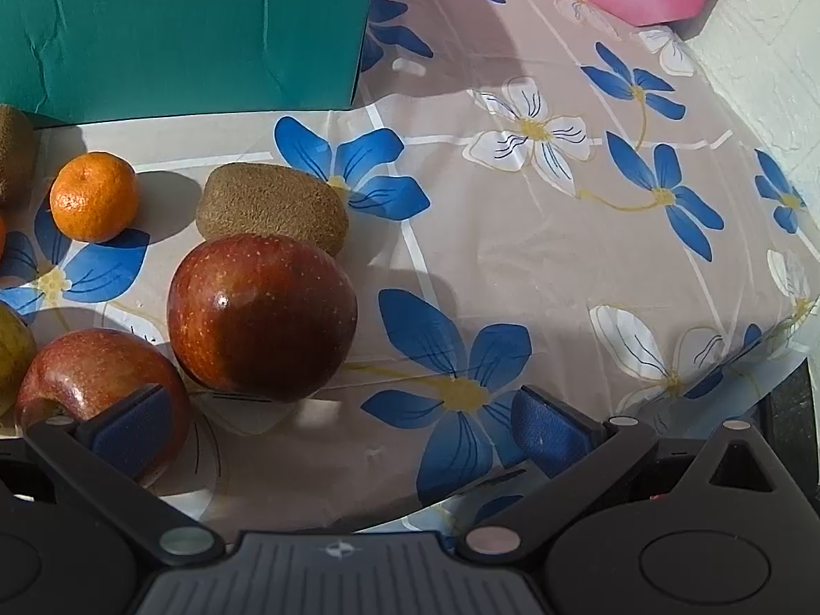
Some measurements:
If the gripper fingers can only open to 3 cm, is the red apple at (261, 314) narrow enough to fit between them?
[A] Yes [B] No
B
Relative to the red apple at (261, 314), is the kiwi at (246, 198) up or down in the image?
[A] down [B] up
B
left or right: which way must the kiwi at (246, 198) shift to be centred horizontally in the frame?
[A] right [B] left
A
